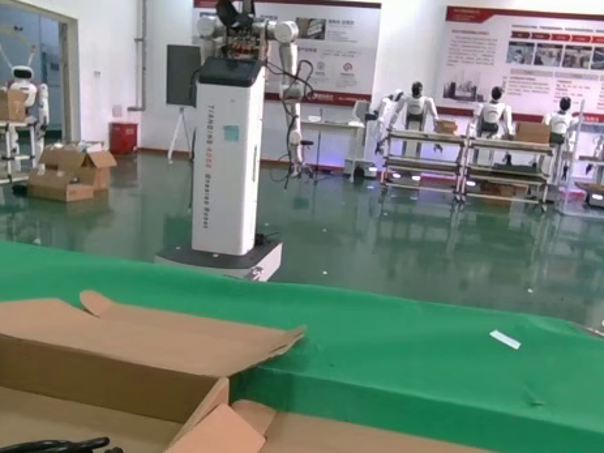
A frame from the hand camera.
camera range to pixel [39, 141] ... 205 in.
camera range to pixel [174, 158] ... 271 in.
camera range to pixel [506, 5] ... 236 in.
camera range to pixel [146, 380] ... 18 in.
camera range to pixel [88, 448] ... 14 in.
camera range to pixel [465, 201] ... 228 in.
